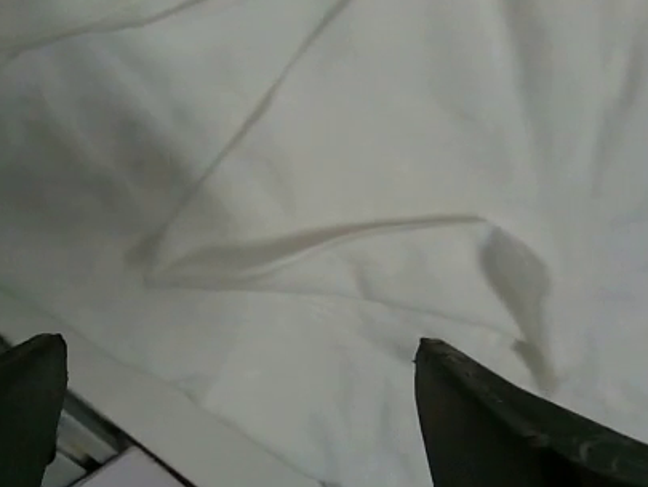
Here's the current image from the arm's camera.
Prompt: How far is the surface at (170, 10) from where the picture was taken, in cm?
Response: 20.3 cm.

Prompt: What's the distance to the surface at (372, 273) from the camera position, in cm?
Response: 27.9 cm.

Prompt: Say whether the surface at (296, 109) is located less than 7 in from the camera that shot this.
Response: No.

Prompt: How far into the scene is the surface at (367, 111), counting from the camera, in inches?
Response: 9.5 in.

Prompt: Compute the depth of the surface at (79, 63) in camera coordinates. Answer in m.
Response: 0.202 m.

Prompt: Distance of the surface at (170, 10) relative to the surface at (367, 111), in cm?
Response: 8.0 cm.

